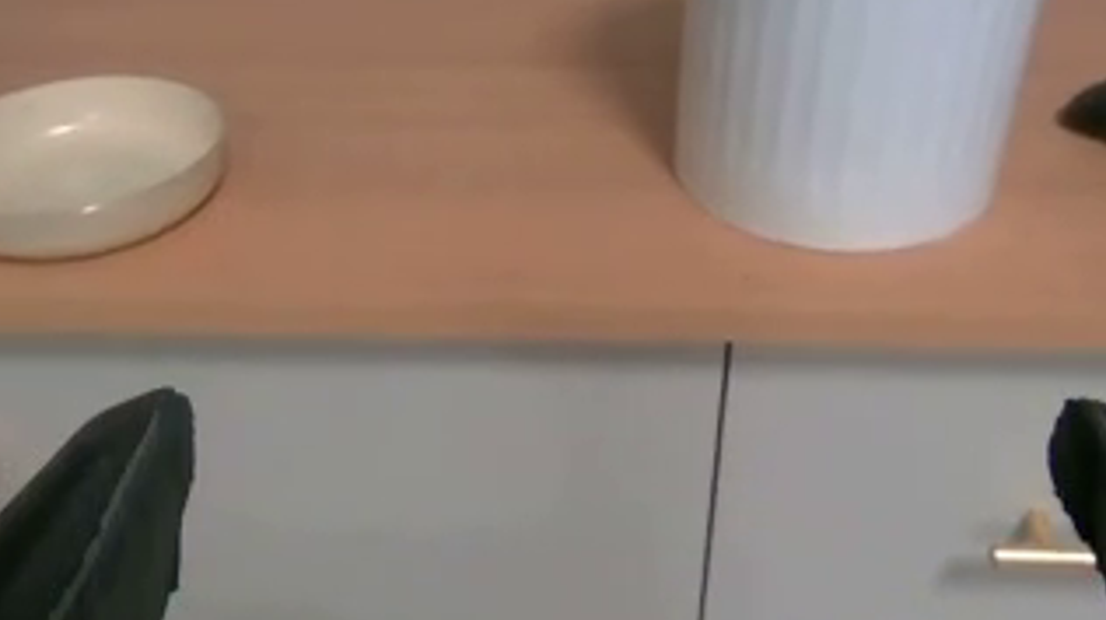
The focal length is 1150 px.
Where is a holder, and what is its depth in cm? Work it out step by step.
Position in the image: (869, 22)
Edges: (683, 19), (1028, 46)
Size in the image = √((1028 - 683)² + (46 - 19)²) = 346 px
Physical size ≈ 12.7 cm
Distance from the camera = focal length × physical size / size in the image = 1150 × 12.7 / 346 = 42.2 cm
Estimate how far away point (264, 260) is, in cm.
44.8
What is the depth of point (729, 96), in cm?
43.6
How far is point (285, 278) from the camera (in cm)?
43.9
